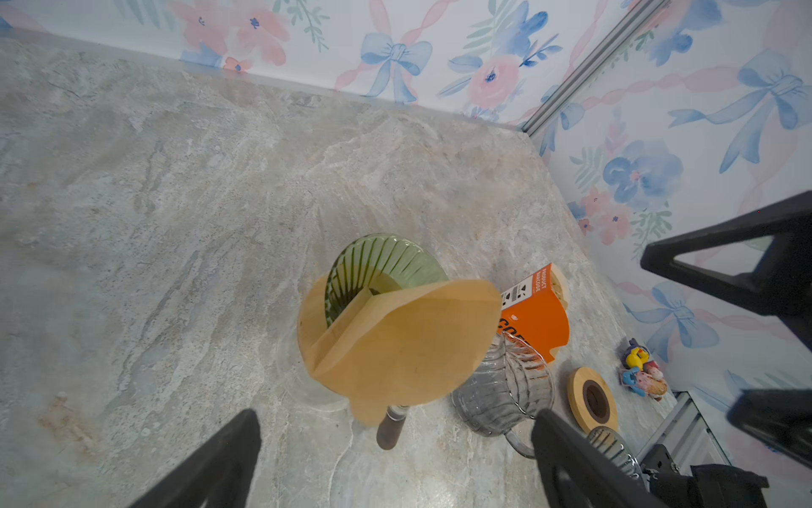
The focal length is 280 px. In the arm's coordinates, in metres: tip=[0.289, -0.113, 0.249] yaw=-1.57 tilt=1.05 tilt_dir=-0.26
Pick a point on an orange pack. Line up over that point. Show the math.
Orange pack: pixel (537, 300)
Where the gripper would land: (294, 435)
Gap right in the image ≈ 0.280 m
Gap up in the image ≈ 0.147 m
Image right, in the arm's axes = (cos(yaw), sin(yaw)) = (cos(-1.57), sin(-1.57)) = (0.001, -1.000)
Image up, in the arm's axes = (-sin(yaw), cos(yaw)) = (1.000, 0.001)
Move = gap right · image right + gap up · image up = 0.280 · (0.001, -1.000) + 0.147 · (1.000, 0.001) = (0.147, -0.280) m
Goal = tip + move = (0.289, -0.113) + (0.147, -0.280) = (0.436, -0.393) m
Distance to move = √(0.147² + (-0.280)²) = 0.316 m
Already lined up (within 0.02 m)? 0.316 ≥ 0.02, so no
